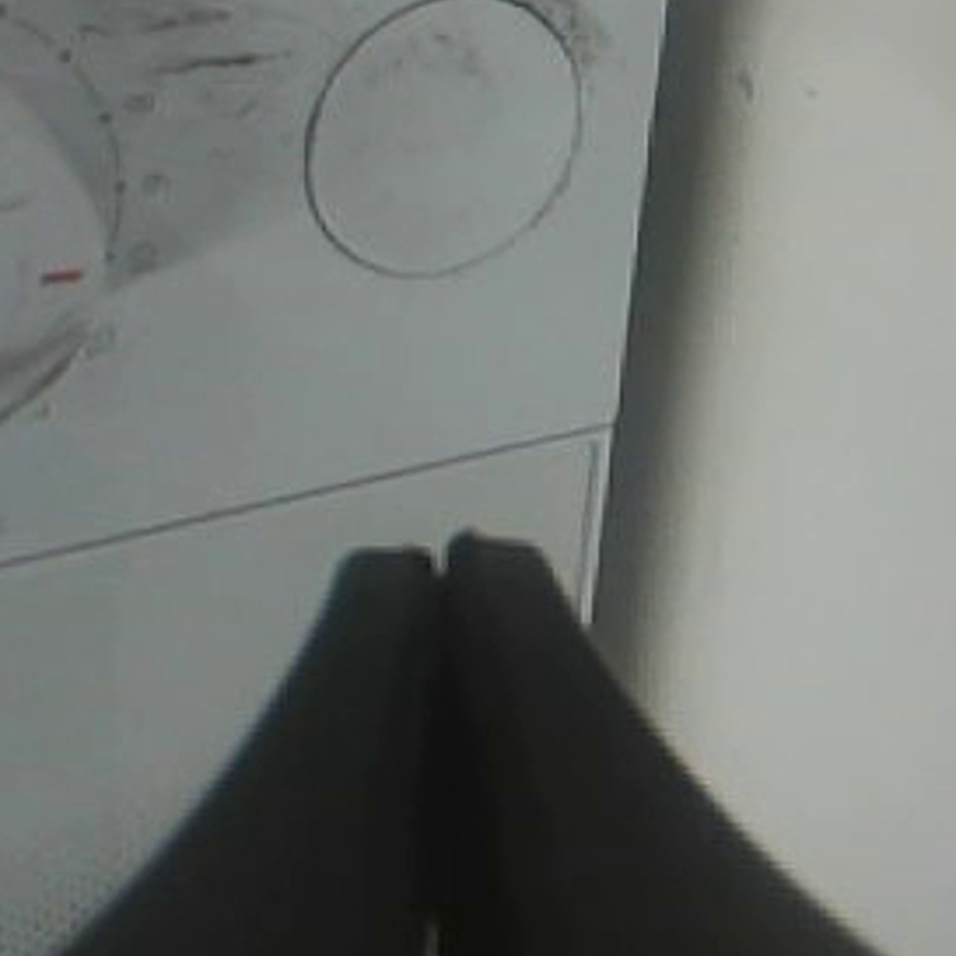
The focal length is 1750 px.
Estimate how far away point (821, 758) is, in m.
0.23
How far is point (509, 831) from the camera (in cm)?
8.2
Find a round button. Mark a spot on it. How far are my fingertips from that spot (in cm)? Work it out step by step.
Where the fingertips would meet: at (433, 676), depth ≈ 12.0 cm
Round button: at (439, 131), depth ≈ 20.2 cm
Ahead = object depth − fingertip depth = 20.2 − 12.0 = 8.2 cm
Right of the fingertips ≈ 0.1 cm
Down from the fingertips ≈ -4.2 cm
Distance = √(ahead² + right² + down²) = √(8.2² + 0.1² + (-4.2)²) = 9.2 cm
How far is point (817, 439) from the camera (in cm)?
22.3
